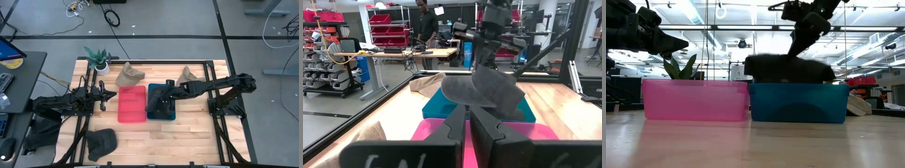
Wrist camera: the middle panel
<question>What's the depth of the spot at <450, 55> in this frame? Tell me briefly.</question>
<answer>The distance from the camera to the spot at <450, 55> is 8.0 ft.</answer>
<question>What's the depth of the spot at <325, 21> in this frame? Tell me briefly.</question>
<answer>The distance from the camera to the spot at <325, 21> is 7.5 ft.</answer>
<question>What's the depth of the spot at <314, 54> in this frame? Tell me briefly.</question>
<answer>The distance from the camera to the spot at <314, 54> is 8.6 ft.</answer>
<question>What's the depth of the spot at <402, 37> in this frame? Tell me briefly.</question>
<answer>The distance from the camera to the spot at <402, 37> is 15.9 ft.</answer>
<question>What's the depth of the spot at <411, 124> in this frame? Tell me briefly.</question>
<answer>The distance from the camera to the spot at <411, 124> is 1.4 ft.</answer>
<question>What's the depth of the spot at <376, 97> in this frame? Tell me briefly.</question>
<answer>The distance from the camera to the spot at <376, 97> is 9.3 ft.</answer>
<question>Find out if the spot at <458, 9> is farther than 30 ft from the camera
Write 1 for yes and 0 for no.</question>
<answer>0</answer>
